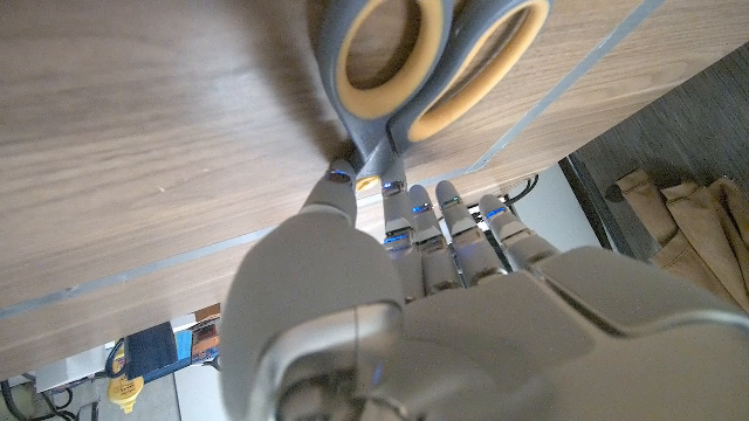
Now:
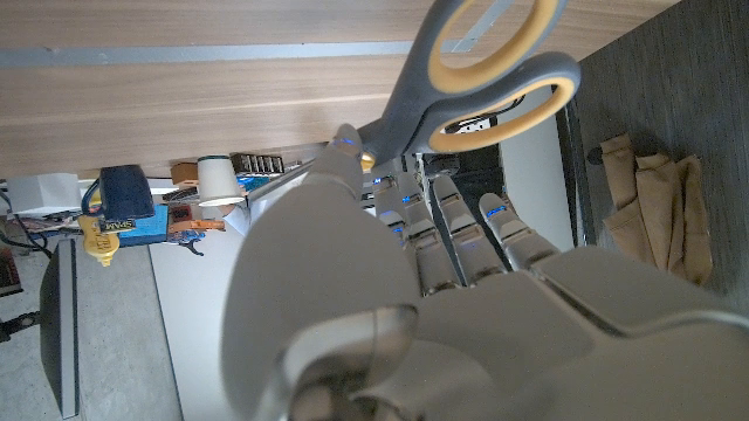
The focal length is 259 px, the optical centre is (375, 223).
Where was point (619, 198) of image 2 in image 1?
[658, 232]
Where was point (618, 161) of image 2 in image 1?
[642, 197]
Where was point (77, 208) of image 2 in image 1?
[101, 370]
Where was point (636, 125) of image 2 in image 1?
[646, 159]
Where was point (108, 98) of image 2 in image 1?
[128, 297]
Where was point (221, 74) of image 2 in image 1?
[238, 252]
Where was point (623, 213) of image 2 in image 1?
[669, 248]
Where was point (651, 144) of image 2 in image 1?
[670, 173]
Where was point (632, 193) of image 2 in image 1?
[671, 226]
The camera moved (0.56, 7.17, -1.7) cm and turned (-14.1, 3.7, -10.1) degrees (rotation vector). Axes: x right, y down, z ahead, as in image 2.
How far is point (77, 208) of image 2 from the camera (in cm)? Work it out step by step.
Match in image 1: (101, 370)
Lens distortion: small, but non-square pixels can throw off triangulation
Estimated depth ≈ 56.6 cm
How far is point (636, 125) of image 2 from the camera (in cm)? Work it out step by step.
Match in image 1: (646, 159)
Lens distortion: small, but non-square pixels can throw off triangulation
Estimated depth ≈ 122.9 cm
